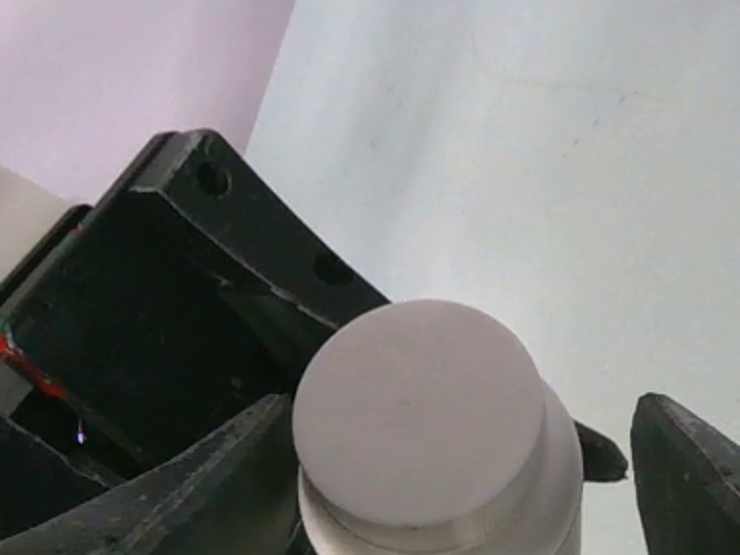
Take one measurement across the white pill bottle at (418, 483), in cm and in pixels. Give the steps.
Actual span ≈ 4.2 cm
Edge pixels: (301, 483), (581, 483)
Span in the image = 581 − 301 = 280 px
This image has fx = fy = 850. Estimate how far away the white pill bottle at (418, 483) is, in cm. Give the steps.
Depth = focal length × actual span ÷ span in the image = 850 × 4.2 ÷ 280 = 12.8 cm
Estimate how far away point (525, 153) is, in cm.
49.3
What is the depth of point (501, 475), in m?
0.12
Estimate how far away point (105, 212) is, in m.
0.17
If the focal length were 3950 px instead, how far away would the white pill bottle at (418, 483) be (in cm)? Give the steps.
Depth = focal length × actual span ÷ span in the image = 3950 × 4.2 ÷ 280 = 59.2 cm
